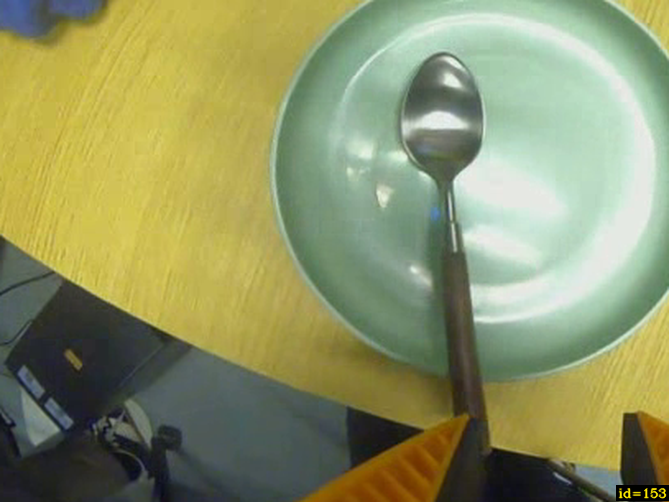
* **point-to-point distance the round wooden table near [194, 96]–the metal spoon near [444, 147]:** 12.7cm
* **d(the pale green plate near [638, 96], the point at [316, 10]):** 16.7cm
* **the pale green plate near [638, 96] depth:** 21.6cm
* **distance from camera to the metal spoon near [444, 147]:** 22.6cm
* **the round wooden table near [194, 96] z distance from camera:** 25.2cm
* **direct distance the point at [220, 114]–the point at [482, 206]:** 13.5cm
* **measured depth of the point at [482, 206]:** 23.4cm
